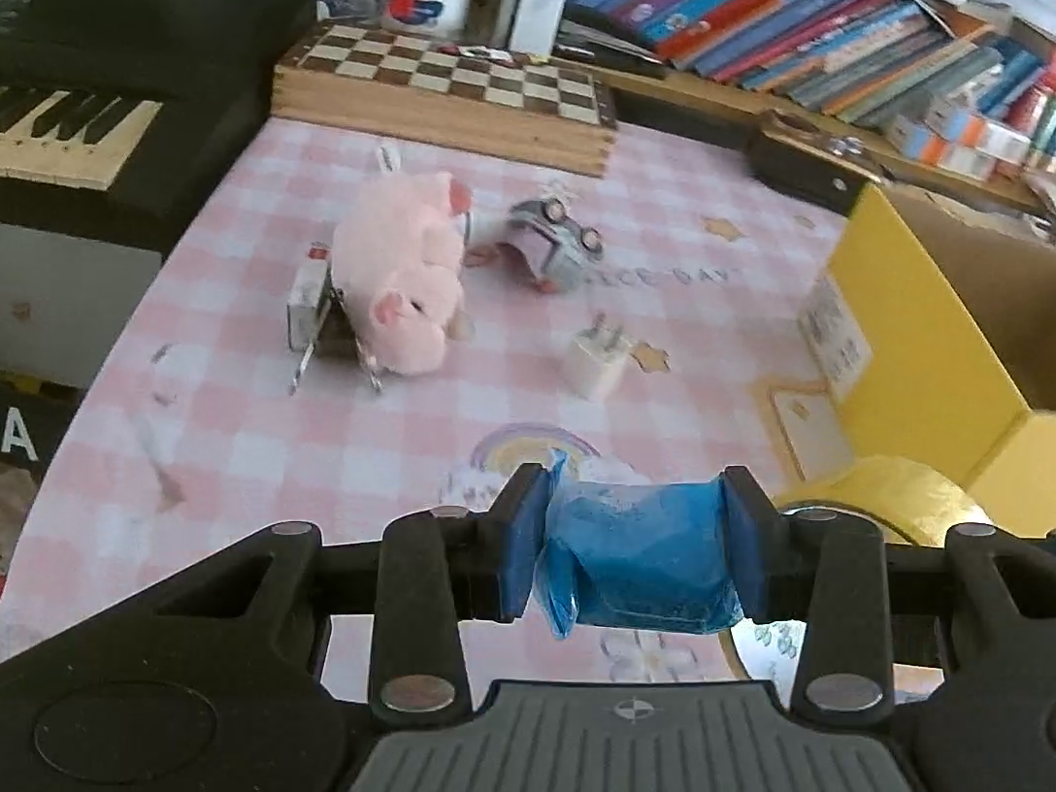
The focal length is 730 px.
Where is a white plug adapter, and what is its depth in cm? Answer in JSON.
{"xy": [597, 354], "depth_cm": 37.3}
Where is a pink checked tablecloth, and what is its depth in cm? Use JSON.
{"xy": [423, 431], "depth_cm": 33.2}
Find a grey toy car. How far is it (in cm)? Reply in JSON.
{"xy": [548, 244], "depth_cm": 42.6}
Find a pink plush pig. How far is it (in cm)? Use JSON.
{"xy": [399, 271], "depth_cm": 33.6}
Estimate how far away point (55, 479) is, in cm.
23.4
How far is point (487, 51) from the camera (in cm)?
63.5
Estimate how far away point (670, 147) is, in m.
0.699
